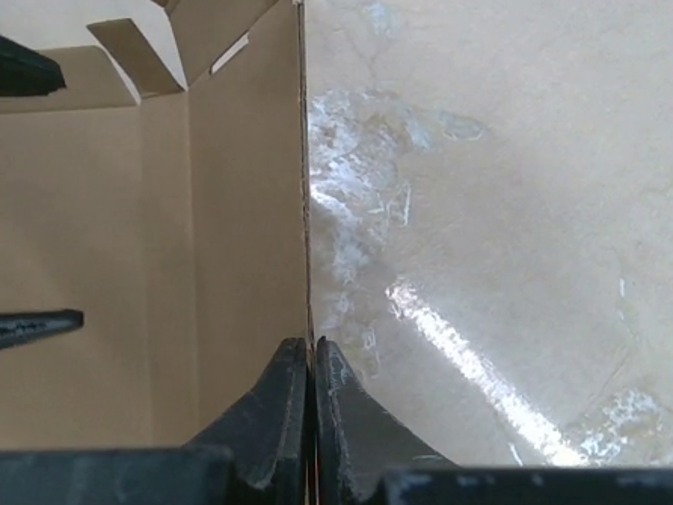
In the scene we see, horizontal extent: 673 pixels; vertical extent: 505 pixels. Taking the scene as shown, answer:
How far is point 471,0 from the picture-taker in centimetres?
33.4

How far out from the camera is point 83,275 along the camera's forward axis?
0.287 m

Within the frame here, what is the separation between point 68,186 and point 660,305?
0.298m

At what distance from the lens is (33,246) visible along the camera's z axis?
0.946ft

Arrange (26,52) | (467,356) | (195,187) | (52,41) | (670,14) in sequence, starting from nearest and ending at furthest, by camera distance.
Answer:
(26,52) < (195,187) < (467,356) < (670,14) < (52,41)

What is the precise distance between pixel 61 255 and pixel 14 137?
0.062 metres

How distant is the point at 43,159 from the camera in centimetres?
28.9

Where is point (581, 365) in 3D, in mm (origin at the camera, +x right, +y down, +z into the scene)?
(120, 56, 293)

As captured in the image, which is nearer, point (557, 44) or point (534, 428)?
point (534, 428)

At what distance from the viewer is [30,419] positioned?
282mm

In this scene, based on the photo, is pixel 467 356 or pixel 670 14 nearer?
pixel 467 356

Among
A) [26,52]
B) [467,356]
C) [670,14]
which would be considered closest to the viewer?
[26,52]

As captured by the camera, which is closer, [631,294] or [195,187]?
[195,187]

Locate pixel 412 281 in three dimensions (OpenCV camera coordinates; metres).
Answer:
(0.039, 0.015, 0.306)

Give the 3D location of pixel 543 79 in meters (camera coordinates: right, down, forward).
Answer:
(0.110, -0.092, 0.322)

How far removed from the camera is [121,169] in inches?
11.33

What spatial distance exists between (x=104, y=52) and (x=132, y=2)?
0.314ft

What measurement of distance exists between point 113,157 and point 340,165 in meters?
0.115

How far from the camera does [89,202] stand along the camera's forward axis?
0.288 m

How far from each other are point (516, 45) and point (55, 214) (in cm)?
25.6

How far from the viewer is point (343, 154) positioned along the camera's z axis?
1.054ft

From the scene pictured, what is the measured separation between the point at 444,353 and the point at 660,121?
165mm

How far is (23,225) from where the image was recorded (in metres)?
0.289
